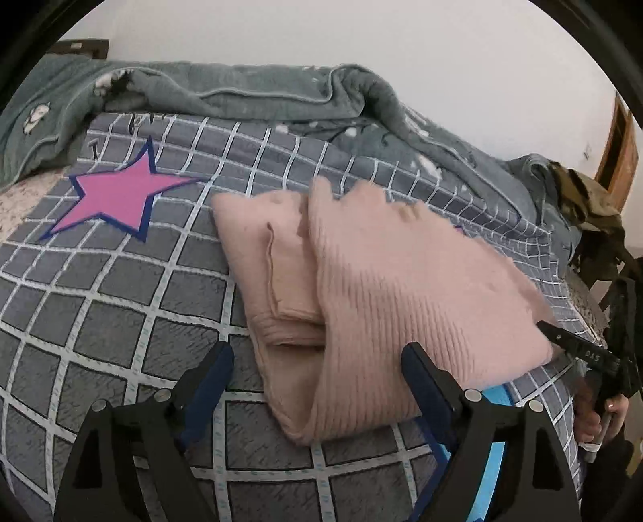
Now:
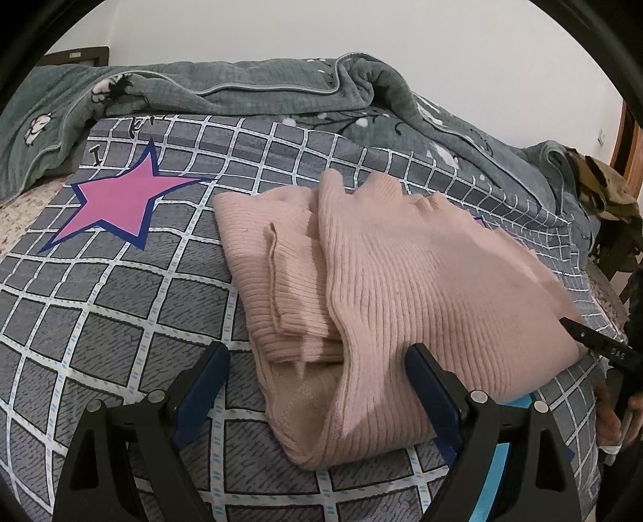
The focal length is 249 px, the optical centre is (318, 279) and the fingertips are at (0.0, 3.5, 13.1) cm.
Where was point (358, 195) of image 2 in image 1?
[345, 201]
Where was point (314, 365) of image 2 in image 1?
[307, 348]
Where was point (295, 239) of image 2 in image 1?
[287, 238]
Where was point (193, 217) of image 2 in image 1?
[192, 214]
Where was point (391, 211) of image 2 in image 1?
[375, 217]
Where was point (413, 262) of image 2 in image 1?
[395, 264]
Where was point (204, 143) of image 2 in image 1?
[201, 145]
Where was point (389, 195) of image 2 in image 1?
[373, 202]
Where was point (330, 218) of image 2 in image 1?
[318, 221]
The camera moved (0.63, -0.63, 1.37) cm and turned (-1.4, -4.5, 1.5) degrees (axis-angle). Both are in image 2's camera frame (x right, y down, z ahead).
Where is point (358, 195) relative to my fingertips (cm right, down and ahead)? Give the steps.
Same point in image 1: (345, 201)
Lens distortion: small
Corrected for the turn = (345, 201) rotated by (1.4, 4.5, -1.5) degrees = (363, 192)
Shift in x = 363 − 358 = 5 px, too small to triangulate
Estimated depth ≈ 23.7 cm
Right of the camera ≈ 4.1 cm
Down from the camera ≈ -8.4 cm
From the fingertips = (right, down, depth) − fingertips = (4.1, -8.4, 23.7) − (0.0, 3.5, 13.1) = (4.1, -11.9, 10.6) cm
If I closed now, would that point be between the fingertips? no
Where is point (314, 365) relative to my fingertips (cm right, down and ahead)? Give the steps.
Same point in image 1: (307, 348)
Lens distortion: small
Corrected for the turn = (307, 348) rotated by (1.4, 4.5, -1.5) degrees = (328, 341)
Shift in y = 341 − 365 = -24 px
Pixels from centre = 341 − 279 = 62 px
Depth = (focal length × move down − pixels from centre × move ahead) ÷ shift = (249 × (-0.63) − 62 × 1.37) ÷ (-24) = (-156.87 − 84.94) ÷ (-24) = -241.81 ÷ (-24) = 10.1 cm
Right of the camera ≈ -0.1 cm
Down from the camera ≈ 3.7 cm
From the fingertips = (right, down, depth) − fingertips = (-0.1, 3.7, 10.1) − (0.0, 3.5, 13.1) = (-0.1, 0.2, -3.0) cm
If I closed now, would that point be between the fingertips? maybe
